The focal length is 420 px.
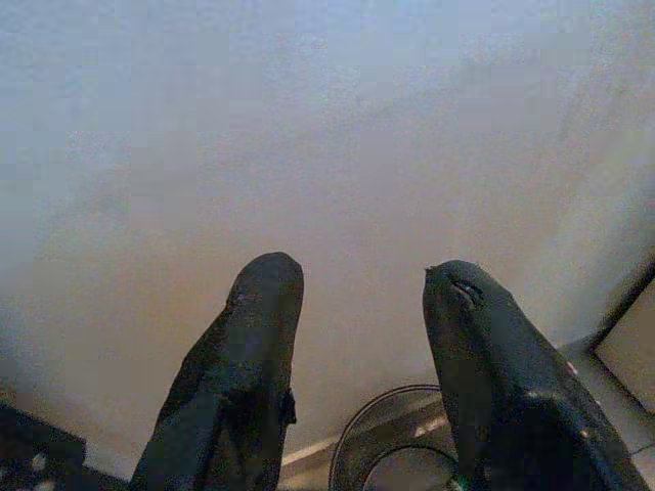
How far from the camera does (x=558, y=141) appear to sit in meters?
0.36

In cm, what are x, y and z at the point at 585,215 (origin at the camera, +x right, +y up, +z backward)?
(29.2, 3.4, -47.5)

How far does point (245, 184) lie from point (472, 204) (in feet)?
0.72

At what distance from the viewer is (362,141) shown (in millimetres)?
284

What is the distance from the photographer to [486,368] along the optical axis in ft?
0.22

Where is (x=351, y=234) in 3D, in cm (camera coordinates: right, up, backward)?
(1.7, 0.8, -35.6)

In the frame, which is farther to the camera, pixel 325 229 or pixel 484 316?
pixel 325 229

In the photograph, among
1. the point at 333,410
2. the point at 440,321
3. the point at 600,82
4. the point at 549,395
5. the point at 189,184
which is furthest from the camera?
the point at 333,410

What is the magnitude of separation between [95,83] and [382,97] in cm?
15.9

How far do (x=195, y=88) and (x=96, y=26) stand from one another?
0.05 meters

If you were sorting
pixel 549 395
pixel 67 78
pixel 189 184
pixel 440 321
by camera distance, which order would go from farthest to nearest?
pixel 189 184
pixel 67 78
pixel 440 321
pixel 549 395

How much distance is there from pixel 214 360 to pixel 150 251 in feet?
0.81

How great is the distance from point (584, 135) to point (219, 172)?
1.053ft

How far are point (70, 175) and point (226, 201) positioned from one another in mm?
90

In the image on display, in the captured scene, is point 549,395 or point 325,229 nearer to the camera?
point 549,395

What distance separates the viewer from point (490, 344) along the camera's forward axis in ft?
0.22

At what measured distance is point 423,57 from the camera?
250mm

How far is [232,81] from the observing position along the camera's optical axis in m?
0.22

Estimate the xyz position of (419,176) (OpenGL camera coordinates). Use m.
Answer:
(0.070, 0.054, -0.333)

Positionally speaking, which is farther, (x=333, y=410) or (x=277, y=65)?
(x=333, y=410)

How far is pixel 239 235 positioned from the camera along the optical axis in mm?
306

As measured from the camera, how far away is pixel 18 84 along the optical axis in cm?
19.1

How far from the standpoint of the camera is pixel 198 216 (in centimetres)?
27.9
